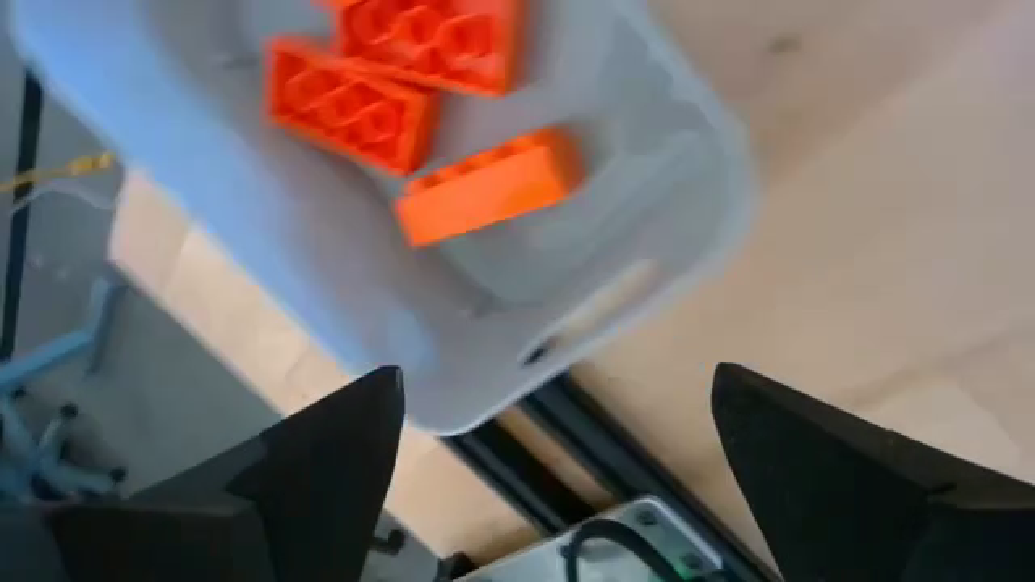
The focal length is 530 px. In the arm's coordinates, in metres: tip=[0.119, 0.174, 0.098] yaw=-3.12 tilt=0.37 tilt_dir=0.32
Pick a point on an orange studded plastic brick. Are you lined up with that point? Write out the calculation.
Orange studded plastic brick: at (367, 115)
Going straight down, the gripper lands at: (639, 244)
Offset right in the image ≈ -0.102 m
Offset up in the image ≈ 0.040 m
Image right, in the arm's axes = (cos(yaw), sin(yaw)) = (cos(-3.12), sin(-3.12)) = (-1.000, -0.022)
Image up, in the arm's axes = (-sin(yaw), cos(yaw)) = (0.022, -1.000)
Move = offset right * image right + offset up * image up = -0.102 * (-1.000, -0.022) + 0.040 * (0.022, -1.000) = (0.103, -0.038) m
Target = tip + move = (0.119, 0.174) + (0.103, -0.038) = (0.222, 0.136) m
Distance to move = sqrt(0.103^2 + (-0.038)^2) = 0.110 m
Lined up (within 0.02 m)? 0.110 >= 0.02, so no
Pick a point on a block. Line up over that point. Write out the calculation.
Block: at (511, 180)
Going straight down, the gripper lands at: (639, 244)
Offset right in the image ≈ -0.045 m
Offset up in the image ≈ 0.021 m
Image right, in the arm's axes = (cos(yaw), sin(yaw)) = (cos(-3.12), sin(-3.12)) = (-1.000, -0.022)
Image up, in the arm's axes = (-sin(yaw), cos(yaw)) = (0.022, -1.000)
Move = offset right * image right + offset up * image up = -0.045 * (-1.000, -0.022) + 0.021 * (0.022, -1.000) = (0.045, -0.020) m
Target = tip + move = (0.119, 0.174) + (0.045, -0.020) = (0.164, 0.154) m
Distance to move = sqrt(0.045^2 + (-0.020)^2) = 0.049 m
Lined up to begin with (within 0.02 m)? 0.049 >= 0.02, so no
